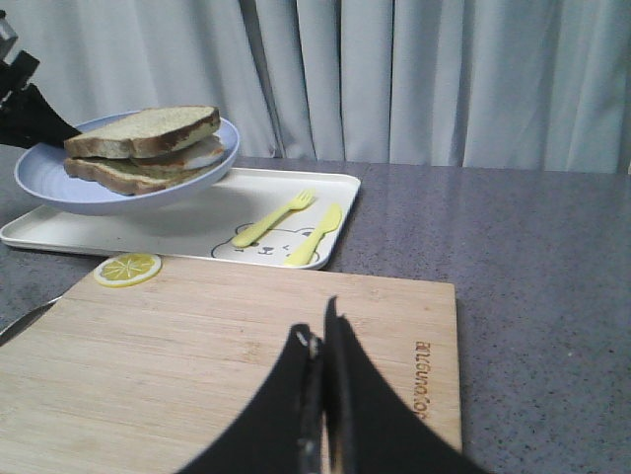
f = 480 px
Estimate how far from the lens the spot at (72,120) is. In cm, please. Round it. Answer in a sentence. The distance from the camera to the spot at (72,120) is 88 centimeters.
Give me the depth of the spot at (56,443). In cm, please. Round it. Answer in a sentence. The spot at (56,443) sits 28 centimeters from the camera.
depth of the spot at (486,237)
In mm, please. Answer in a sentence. From where the picture was taken, the spot at (486,237) is about 532 millimeters away.
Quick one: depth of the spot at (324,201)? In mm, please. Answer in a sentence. The spot at (324,201) is at a depth of 623 millimeters.
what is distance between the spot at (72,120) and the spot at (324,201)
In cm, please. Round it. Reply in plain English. Straight-line distance, the spot at (72,120) to the spot at (324,201): 54 centimeters.
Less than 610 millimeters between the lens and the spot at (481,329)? Yes.
